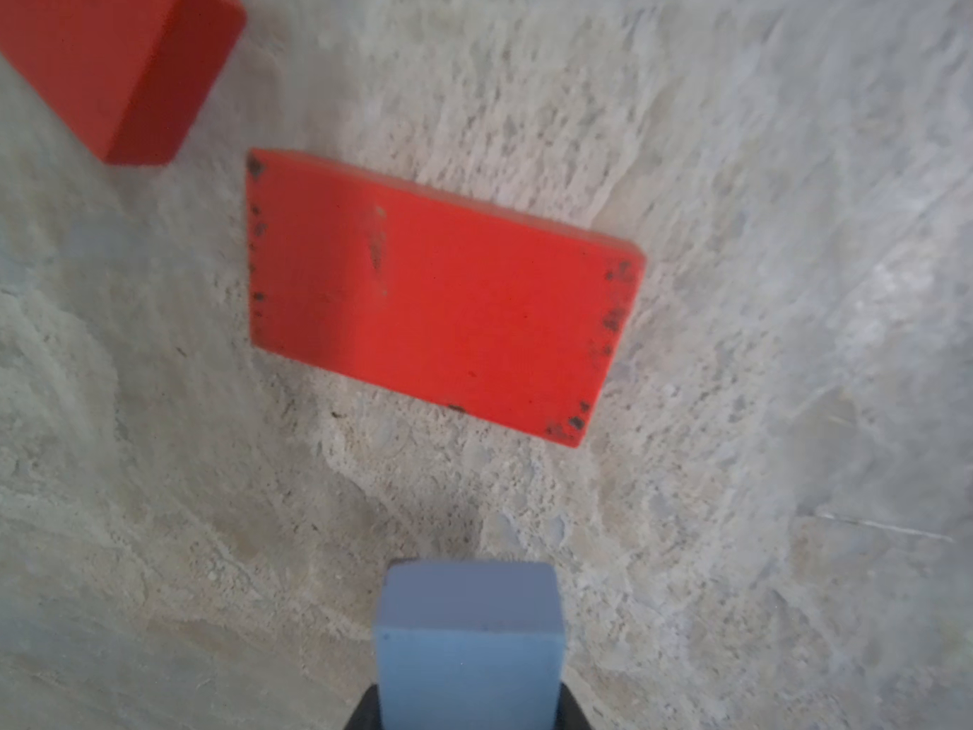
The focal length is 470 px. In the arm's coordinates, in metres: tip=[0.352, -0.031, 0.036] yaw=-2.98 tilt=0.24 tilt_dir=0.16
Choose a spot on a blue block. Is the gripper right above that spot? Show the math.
Blue block: at (469, 670)
Going straight down, the gripper lands at: (470, 698)
Offset right in the image ~ 0.004 m
Offset up in the image ~ 0.029 m
Image right, in the arm's axes = (cos(yaw), sin(yaw)) = (cos(-2.98), sin(-2.98)) = (-0.987, -0.161)
Image up, in the arm's axes = (-sin(yaw), cos(yaw)) = (0.161, -0.987)
Move = offset right * image right + offset up * image up = 0.004 * (-0.987, -0.161) + 0.029 * (0.161, -0.987) = (0.001, -0.029) m
Goal = tip + move = (0.352, -0.031) + (0.001, -0.029) = (0.353, -0.060) m
Distance to move = sqrt(0.001**2 + (-0.029)**2) = 0.029 m
Lined up (within 0.02 m)? 0.029 >= 0.02, so no
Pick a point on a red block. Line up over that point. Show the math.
Red block: at (105, 58)
Going straight down, the gripper lands at: (470, 698)
Offset right in the image ~ -0.053 m
Offset up in the image ~ 0.102 m
Image right, in the arm's axes = (cos(yaw), sin(yaw)) = (cos(-2.98), sin(-2.98)) = (-0.987, -0.161)
Image up, in the arm's axes = (-sin(yaw), cos(yaw)) = (0.161, -0.987)
Move = offset right * image right + offset up * image up = -0.053 * (-0.987, -0.161) + 0.102 * (0.161, -0.987) = (0.069, -0.092) m
Goal = tip + move = (0.352, -0.031) + (0.069, -0.092) = (0.421, -0.123) m
Distance to move = sqrt(0.069**2 + (-0.092)**2) = 0.115 m
Lined up before the move (within 0.02 m)? 0.115 >= 0.02, so no
